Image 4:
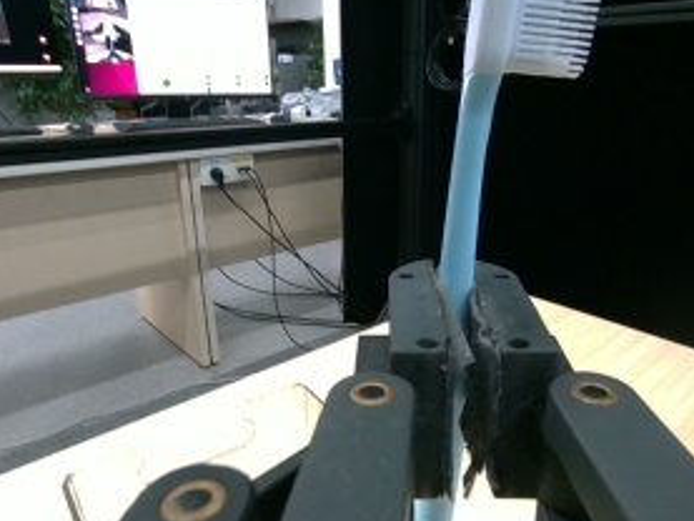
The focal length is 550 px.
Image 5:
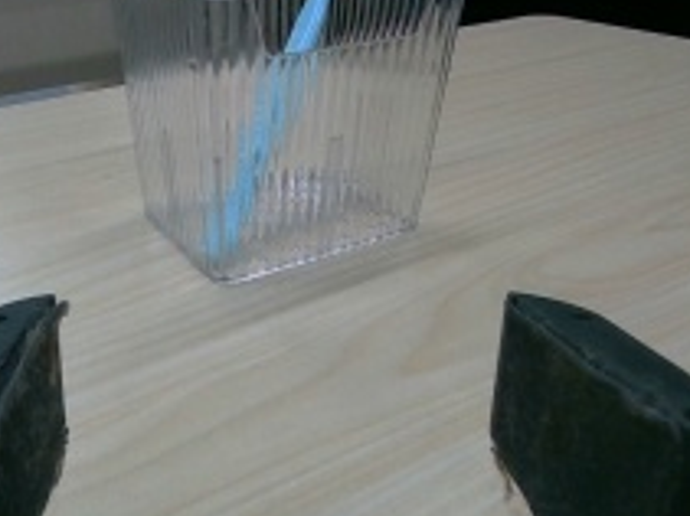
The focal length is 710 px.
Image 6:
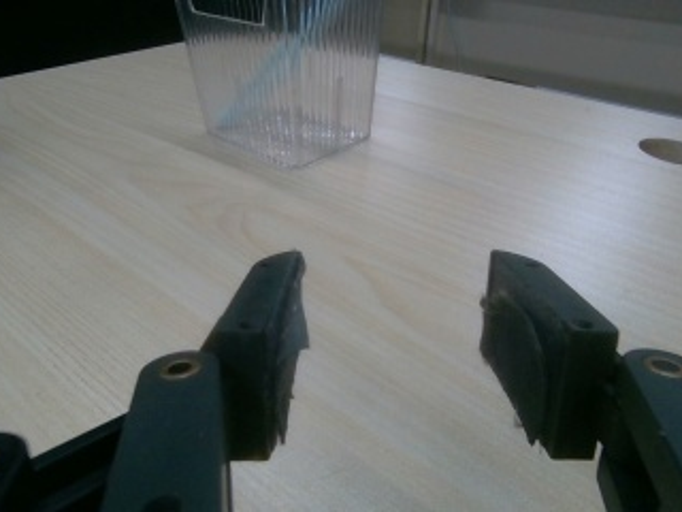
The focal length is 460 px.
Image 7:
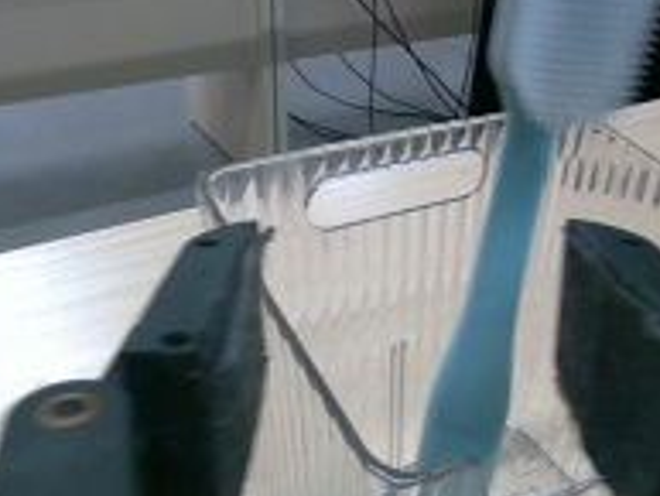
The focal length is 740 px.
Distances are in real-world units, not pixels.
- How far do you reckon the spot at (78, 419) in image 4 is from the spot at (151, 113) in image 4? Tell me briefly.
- The distance is about 0.97 metres.
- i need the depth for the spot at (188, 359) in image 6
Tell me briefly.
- I'd say 0.07 metres.
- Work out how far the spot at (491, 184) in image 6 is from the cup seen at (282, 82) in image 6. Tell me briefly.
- Roughly 0.14 metres.
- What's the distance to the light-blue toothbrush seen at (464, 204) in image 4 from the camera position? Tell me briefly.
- I'd estimate 0.09 metres.
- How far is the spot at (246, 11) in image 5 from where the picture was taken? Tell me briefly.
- It's about 0.22 metres away.
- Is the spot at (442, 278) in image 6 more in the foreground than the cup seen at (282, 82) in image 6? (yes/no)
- yes
